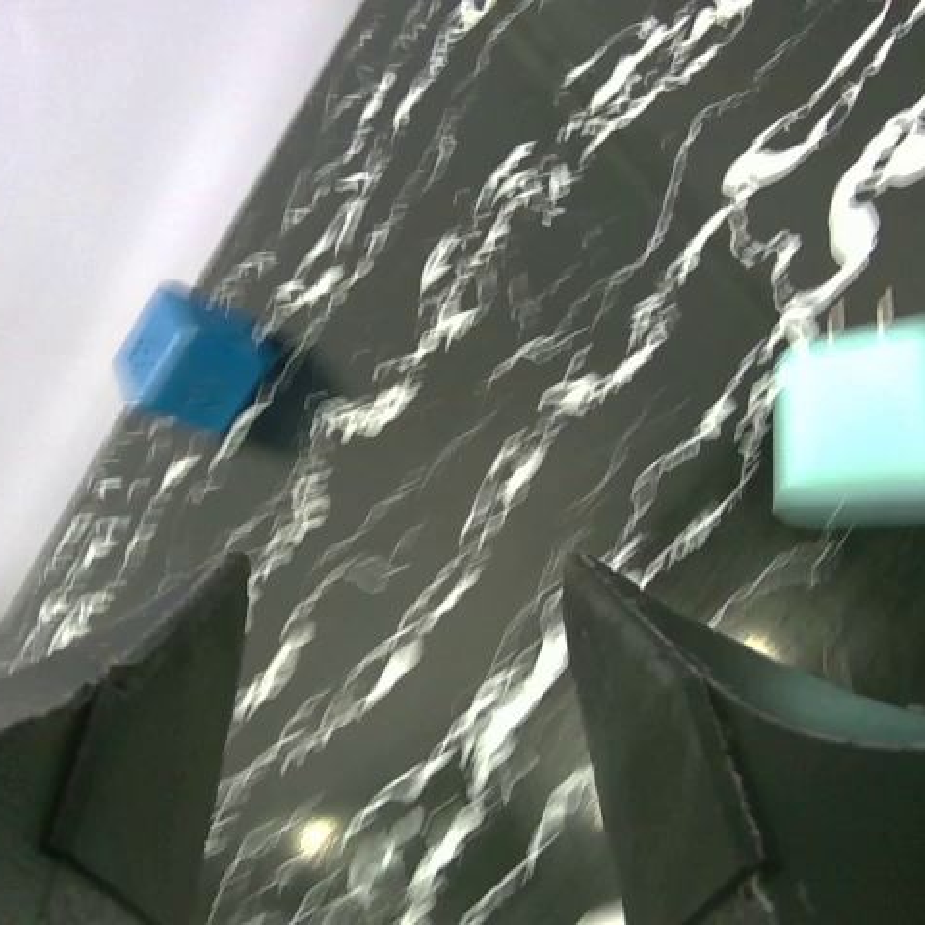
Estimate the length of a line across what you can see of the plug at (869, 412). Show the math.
Actual span ~ 5.7 cm
Edges: (866, 326), (874, 527)
Span in pixels = sqrt((874 - 866)**2 + (527 - 326)**2) = 201 px
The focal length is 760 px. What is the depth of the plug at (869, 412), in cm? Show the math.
Depth = focal length * actual span / span in pixels = 760 * 5.7 / 201 = 21.6 cm
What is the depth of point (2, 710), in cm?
7.4
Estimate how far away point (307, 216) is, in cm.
46.9
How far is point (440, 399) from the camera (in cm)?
35.0
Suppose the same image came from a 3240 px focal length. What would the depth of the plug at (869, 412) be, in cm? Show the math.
Depth = focal length * actual span / span in pixels = 3240 * 5.7 / 201 = 91.9 cm
